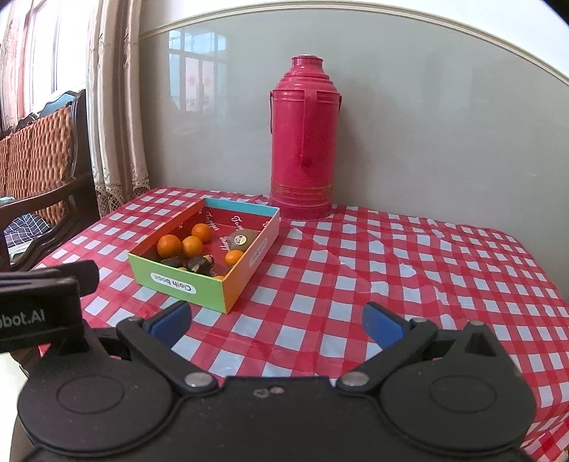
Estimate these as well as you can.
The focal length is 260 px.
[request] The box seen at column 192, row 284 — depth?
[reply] The box seen at column 192, row 284 sits 324 millimetres from the camera.
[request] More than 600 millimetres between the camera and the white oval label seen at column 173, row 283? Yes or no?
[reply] no
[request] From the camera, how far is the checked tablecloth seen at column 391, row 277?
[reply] The checked tablecloth seen at column 391, row 277 appears at a camera distance of 408 millimetres.
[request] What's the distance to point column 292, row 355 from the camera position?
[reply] In this image, the depth of point column 292, row 355 is roughly 281 millimetres.
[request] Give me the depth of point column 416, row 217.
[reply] The range from the camera to point column 416, row 217 is 628 millimetres.
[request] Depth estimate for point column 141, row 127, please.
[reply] Point column 141, row 127 has a depth from the camera of 707 millimetres.
